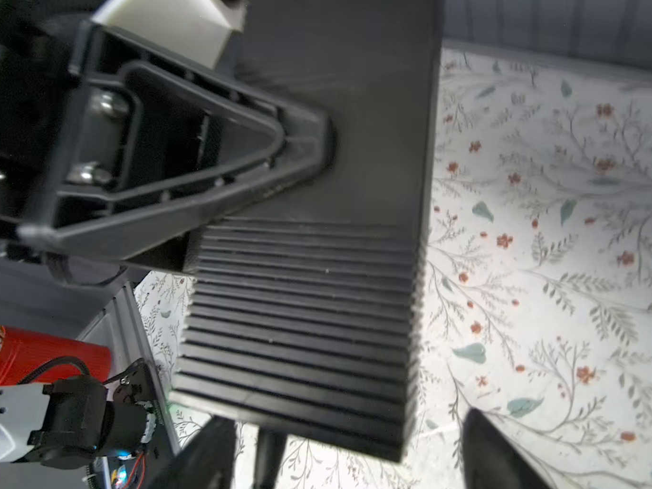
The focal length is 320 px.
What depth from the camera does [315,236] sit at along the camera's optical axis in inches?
3.39

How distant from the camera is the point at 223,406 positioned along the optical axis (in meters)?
0.085

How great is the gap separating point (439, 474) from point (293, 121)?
12.99 inches

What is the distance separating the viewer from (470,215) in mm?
387

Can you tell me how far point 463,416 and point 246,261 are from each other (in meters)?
0.303

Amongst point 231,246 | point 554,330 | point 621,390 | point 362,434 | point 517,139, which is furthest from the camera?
point 517,139

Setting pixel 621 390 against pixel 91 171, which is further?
pixel 621 390

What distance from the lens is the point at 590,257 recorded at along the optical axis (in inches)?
11.93

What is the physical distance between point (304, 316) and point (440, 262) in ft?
1.091

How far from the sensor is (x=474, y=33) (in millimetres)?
530

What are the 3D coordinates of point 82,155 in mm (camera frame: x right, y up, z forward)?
(-69, 24, 97)

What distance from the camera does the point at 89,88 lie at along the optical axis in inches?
3.94

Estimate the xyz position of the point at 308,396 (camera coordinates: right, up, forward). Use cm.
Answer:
(-0.4, -3.4, 7.8)

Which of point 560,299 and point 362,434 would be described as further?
point 560,299

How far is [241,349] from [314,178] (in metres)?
0.047

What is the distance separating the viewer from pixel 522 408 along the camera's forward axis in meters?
0.281

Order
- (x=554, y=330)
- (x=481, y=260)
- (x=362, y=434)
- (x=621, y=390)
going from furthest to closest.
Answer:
(x=481, y=260) → (x=554, y=330) → (x=621, y=390) → (x=362, y=434)

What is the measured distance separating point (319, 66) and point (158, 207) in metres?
0.059

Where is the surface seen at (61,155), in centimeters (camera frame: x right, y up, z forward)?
(-7.6, 2.4, 9.8)

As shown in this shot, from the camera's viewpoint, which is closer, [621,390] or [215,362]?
[215,362]

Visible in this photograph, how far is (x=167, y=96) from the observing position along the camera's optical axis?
0.361 ft

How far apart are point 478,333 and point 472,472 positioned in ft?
0.881

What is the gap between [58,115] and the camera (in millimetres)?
103
